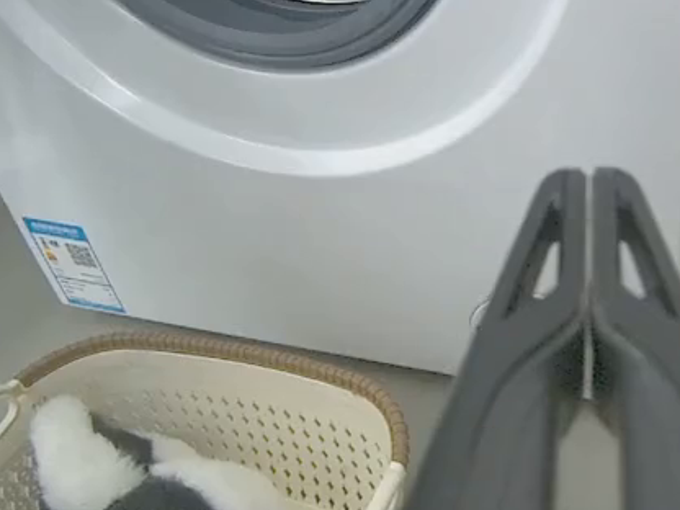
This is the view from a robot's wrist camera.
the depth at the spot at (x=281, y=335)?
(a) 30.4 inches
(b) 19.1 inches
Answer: a
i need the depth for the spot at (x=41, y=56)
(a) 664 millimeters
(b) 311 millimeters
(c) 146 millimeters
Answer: a
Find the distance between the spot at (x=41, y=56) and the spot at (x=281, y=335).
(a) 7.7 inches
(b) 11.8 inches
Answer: b
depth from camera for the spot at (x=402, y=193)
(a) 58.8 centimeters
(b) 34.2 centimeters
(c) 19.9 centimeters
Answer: a
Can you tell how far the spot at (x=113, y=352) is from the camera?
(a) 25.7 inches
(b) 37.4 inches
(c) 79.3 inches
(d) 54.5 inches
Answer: a
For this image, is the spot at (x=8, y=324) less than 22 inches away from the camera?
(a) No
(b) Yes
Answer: a
